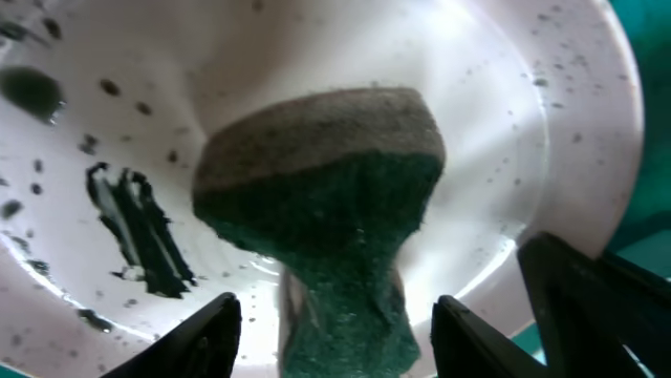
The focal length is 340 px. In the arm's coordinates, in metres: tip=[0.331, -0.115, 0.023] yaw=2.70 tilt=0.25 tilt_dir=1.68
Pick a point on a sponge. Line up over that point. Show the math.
Sponge: pixel (326, 200)
Where the gripper would land: (332, 310)
Offset right in the picture ≈ -0.002 m
Offset up in the picture ≈ 0.041 m
Picture right, in the arm's axes = (cos(yaw), sin(yaw)) = (cos(2.70), sin(2.70)) = (-0.904, 0.427)
Picture up, in the arm's axes = (-sin(yaw), cos(yaw)) = (-0.427, -0.904)
Move = offset right × picture right + offset up × picture up = -0.002 × (-0.904, 0.427) + 0.041 × (-0.427, -0.904) = (-0.016, -0.038) m
New position = tip + move = (0.331, -0.115) + (-0.016, -0.038) = (0.315, -0.153) m
Distance to move = √((-0.016)² + (-0.038)²) = 0.041 m
Lined up before moving (within 0.02 m)? 0.041 ≥ 0.02, so no
